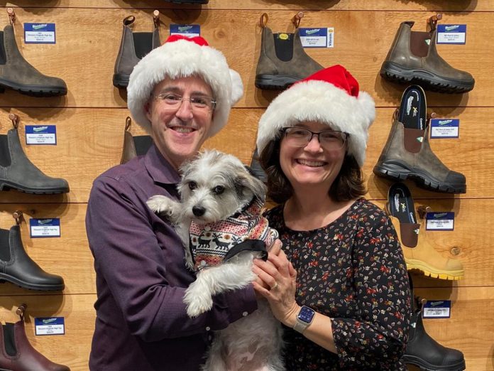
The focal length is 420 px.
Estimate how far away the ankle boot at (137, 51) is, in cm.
221.3
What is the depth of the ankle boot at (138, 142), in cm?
227.1
